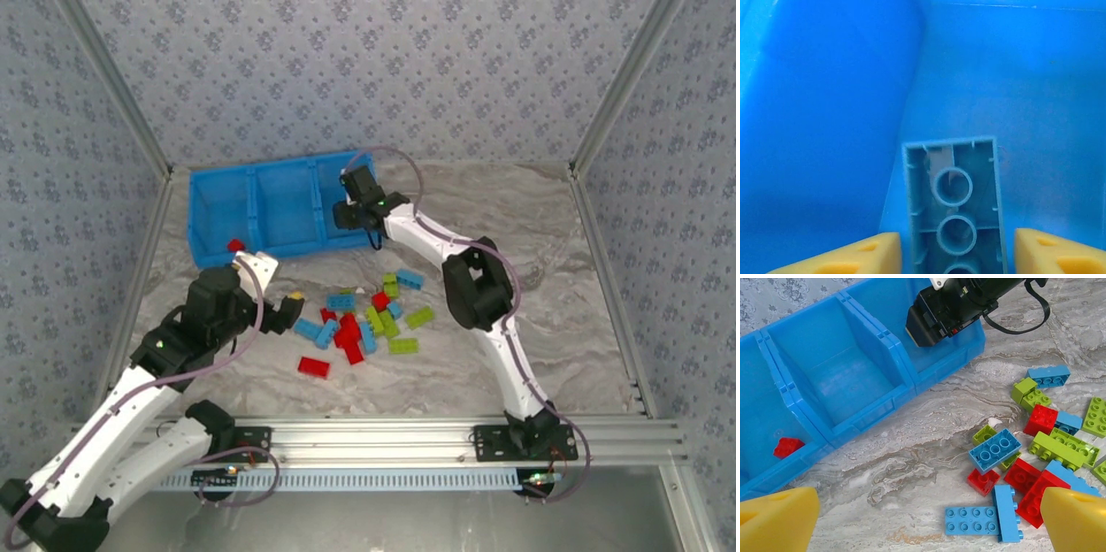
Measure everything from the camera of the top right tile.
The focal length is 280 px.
Operator: fingertips to the light blue brick at (954,230), forward component along the tool axis only?
Robot: 0.9 cm.
